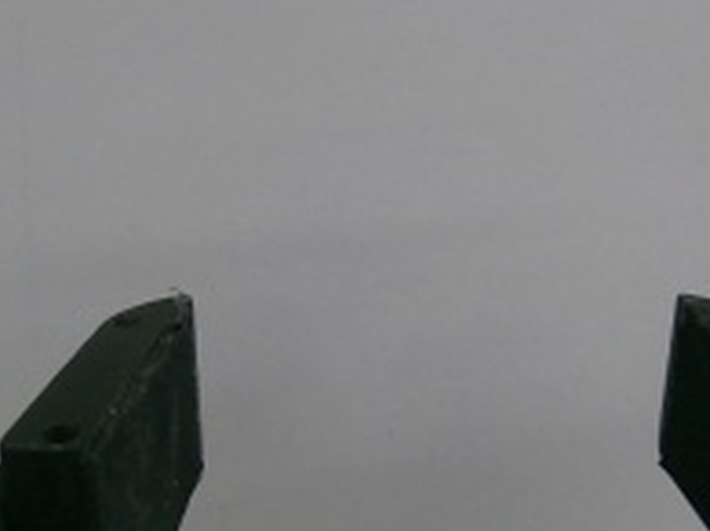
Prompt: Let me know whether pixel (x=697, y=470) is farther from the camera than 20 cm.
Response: no

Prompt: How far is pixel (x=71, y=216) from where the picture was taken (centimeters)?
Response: Pixel (x=71, y=216) appears at a camera distance of 19.7 cm.

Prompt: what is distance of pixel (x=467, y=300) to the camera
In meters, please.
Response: From the viewpoint of this photo, pixel (x=467, y=300) is 0.192 m away.

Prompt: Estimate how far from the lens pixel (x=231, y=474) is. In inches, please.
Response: Pixel (x=231, y=474) appears at a camera distance of 6.1 in.

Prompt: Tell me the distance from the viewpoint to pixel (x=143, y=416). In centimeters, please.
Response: The distance between the lens and pixel (x=143, y=416) is 7.9 cm.

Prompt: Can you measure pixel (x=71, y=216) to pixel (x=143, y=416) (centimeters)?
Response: The direct distance between pixel (x=71, y=216) and pixel (x=143, y=416) works out to 13.1 cm.

